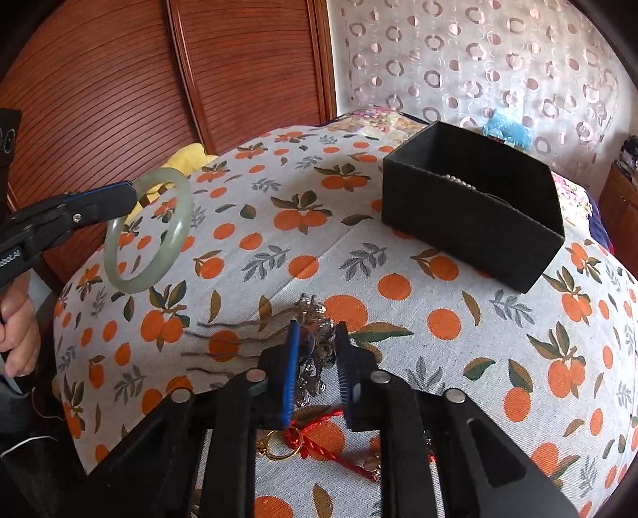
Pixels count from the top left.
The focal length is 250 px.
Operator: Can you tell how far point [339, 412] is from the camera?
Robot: 10.3 cm
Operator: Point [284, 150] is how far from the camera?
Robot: 30.0 cm
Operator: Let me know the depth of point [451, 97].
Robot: 130.8 cm
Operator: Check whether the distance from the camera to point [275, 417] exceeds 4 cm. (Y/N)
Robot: Y
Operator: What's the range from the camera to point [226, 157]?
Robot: 31.7 cm
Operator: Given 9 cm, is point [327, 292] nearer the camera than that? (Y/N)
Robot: N
